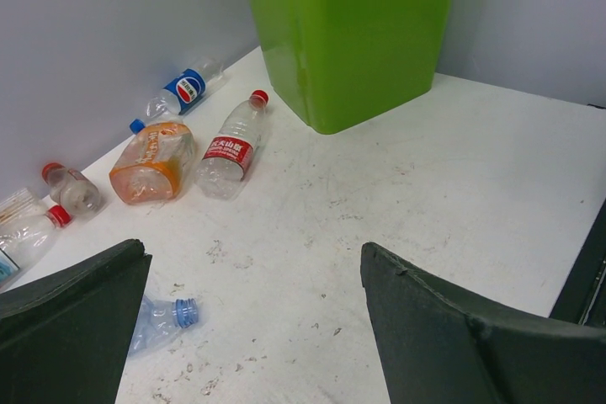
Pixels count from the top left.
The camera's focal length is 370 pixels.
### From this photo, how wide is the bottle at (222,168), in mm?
63

